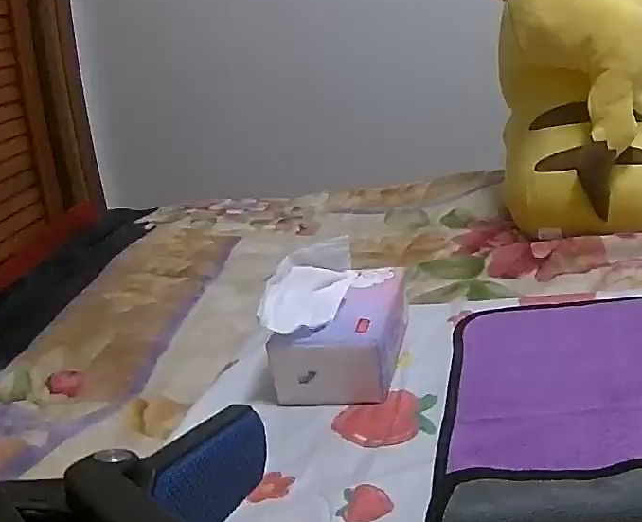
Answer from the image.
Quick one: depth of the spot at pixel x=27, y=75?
~97.6 centimeters

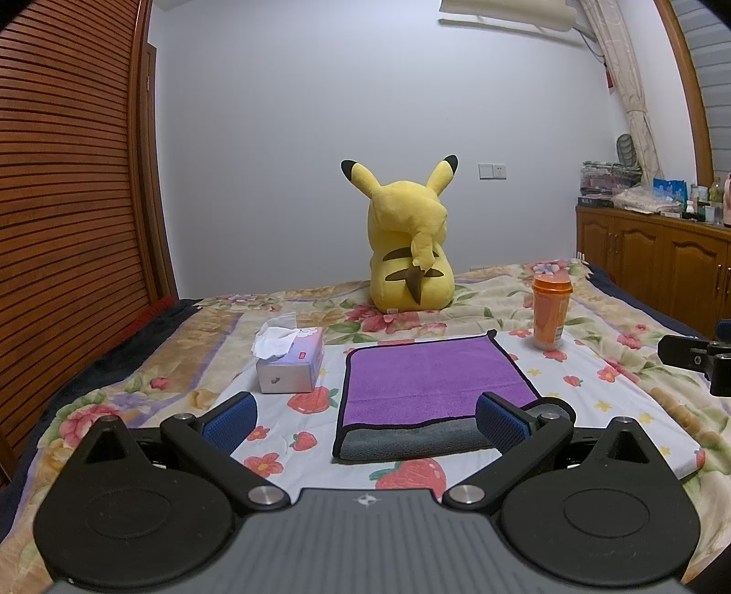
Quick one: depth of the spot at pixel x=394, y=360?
~62.0 centimeters

